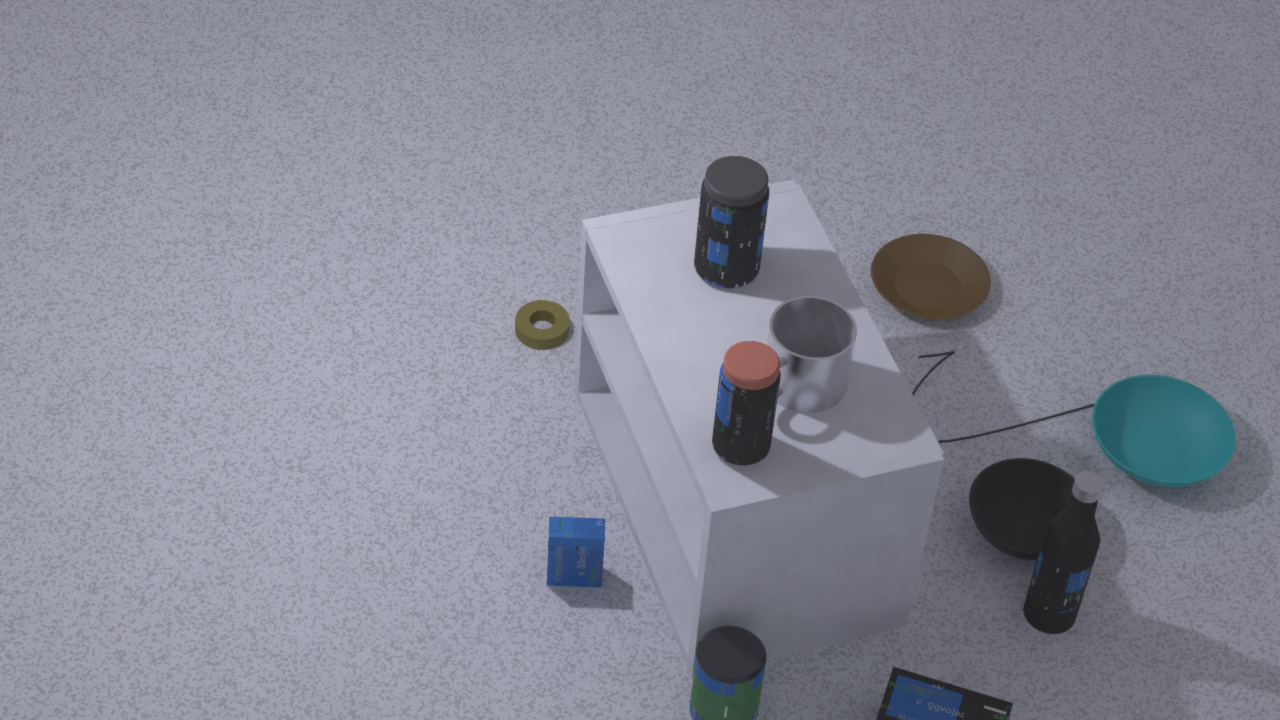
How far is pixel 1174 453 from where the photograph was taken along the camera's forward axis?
2795 mm

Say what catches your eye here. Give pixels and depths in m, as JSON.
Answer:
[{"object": "can", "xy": [727, 675], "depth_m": 2.414}, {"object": "plate", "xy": [930, 276], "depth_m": 2.977}]

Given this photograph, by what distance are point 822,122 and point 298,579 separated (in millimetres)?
1022

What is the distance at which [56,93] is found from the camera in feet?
10.28

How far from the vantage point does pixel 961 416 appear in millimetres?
2823

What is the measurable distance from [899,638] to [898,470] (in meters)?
0.29

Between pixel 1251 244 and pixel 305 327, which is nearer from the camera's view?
pixel 305 327

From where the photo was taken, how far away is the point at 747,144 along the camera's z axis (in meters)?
3.13

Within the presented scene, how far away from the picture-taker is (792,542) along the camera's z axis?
2.41 meters

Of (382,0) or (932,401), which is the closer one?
(932,401)

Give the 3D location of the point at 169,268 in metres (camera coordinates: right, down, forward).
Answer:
(-0.590, -0.115, 2.922)

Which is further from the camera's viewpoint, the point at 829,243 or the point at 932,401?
the point at 932,401

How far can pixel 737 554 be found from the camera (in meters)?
2.40

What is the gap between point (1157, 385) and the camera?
2830 millimetres

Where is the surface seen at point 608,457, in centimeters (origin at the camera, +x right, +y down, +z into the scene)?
(-3.7, 11.4, 272.8)

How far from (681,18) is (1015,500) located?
951 millimetres

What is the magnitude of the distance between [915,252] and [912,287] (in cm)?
5.8

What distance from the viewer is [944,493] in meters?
2.74
